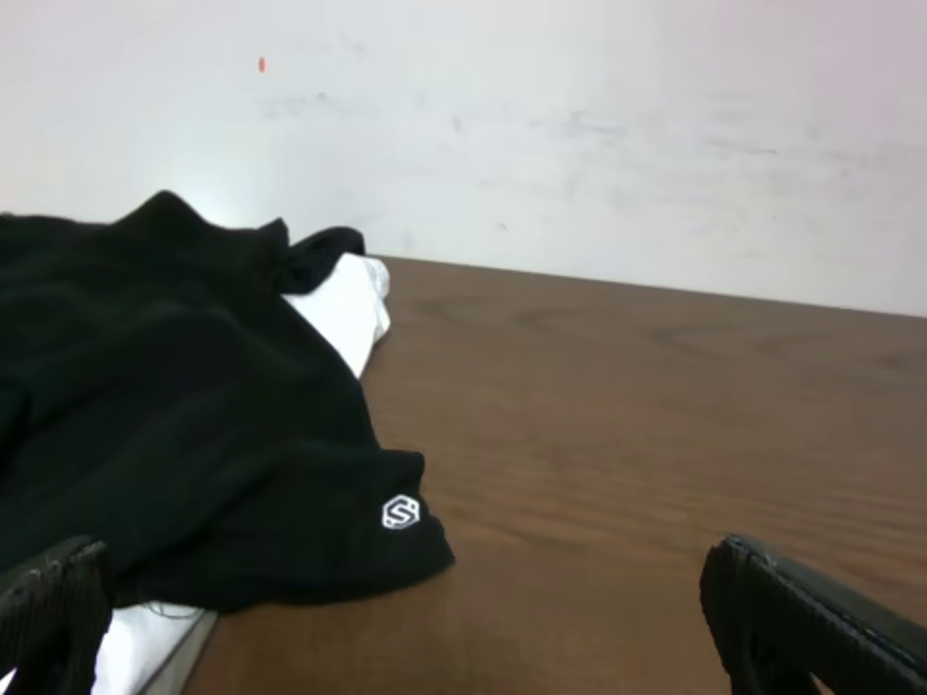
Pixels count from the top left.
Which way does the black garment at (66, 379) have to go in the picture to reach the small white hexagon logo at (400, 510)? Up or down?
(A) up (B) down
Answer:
B
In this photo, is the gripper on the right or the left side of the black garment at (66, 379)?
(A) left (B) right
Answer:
B
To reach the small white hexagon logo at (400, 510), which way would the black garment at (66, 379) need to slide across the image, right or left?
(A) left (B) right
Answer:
B
